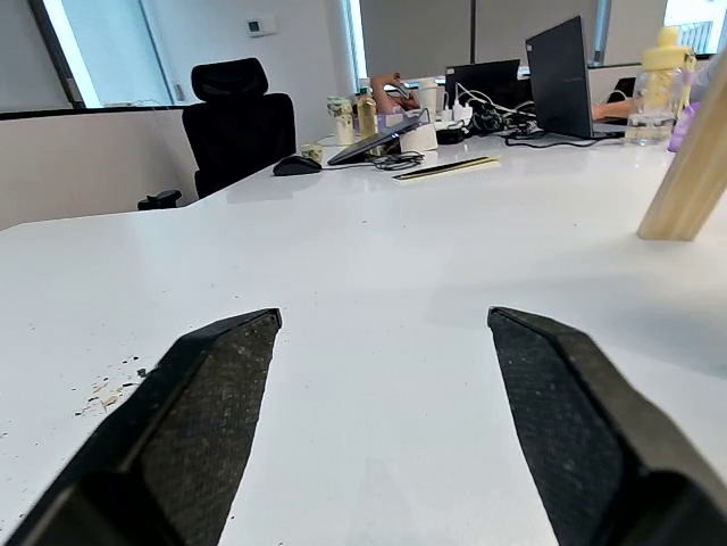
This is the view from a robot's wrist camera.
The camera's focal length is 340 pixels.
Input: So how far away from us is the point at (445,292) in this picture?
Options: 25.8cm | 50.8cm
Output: 25.8cm
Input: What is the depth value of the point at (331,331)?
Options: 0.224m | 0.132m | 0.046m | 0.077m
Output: 0.224m
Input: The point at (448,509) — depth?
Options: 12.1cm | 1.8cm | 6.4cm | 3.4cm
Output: 12.1cm
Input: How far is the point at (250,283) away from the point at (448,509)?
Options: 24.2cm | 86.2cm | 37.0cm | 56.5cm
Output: 24.2cm
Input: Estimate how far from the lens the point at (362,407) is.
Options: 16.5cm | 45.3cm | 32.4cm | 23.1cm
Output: 16.5cm
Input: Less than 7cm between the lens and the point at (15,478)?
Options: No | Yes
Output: No
